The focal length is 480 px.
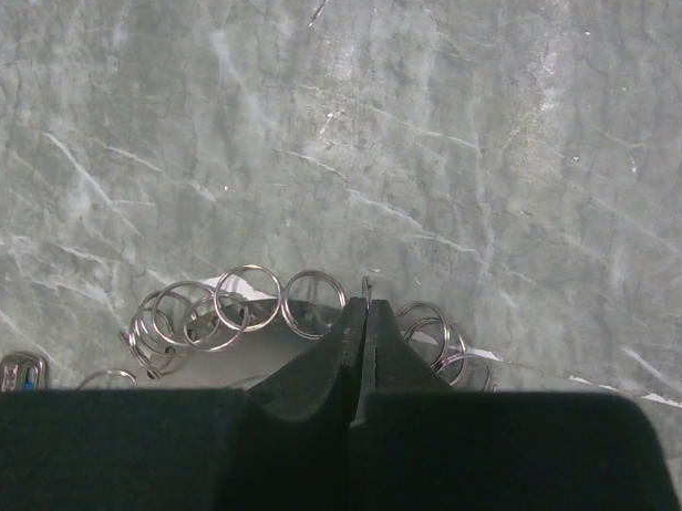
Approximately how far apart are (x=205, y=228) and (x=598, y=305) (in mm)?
137

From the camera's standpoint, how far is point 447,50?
0.15m

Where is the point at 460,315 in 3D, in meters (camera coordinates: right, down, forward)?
(0.040, 0.020, 0.158)

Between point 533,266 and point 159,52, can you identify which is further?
point 159,52

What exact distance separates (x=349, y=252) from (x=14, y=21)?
6.09 inches

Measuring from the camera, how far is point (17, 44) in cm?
19.1

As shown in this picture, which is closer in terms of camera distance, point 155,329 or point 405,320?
point 405,320

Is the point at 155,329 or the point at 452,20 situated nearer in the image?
the point at 452,20

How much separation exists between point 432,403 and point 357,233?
0.13m

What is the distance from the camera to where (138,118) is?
181 millimetres

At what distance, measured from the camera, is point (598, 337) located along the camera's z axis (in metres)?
0.15

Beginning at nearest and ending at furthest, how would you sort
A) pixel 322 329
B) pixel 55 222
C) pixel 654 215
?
pixel 654 215 < pixel 322 329 < pixel 55 222

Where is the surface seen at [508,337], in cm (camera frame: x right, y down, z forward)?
(5.6, 2.7, 15.4)

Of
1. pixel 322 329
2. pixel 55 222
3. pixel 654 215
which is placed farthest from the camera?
pixel 55 222

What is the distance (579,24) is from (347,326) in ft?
0.39

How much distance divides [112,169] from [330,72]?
3.52 inches

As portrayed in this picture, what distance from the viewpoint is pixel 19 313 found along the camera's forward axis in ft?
0.66

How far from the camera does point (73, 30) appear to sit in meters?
0.18

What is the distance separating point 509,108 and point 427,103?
26 millimetres

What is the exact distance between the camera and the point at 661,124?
0.14m

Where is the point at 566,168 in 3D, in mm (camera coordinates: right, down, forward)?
(72, -28, 146)

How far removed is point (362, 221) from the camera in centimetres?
16.4

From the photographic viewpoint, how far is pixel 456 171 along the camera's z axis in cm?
15.5
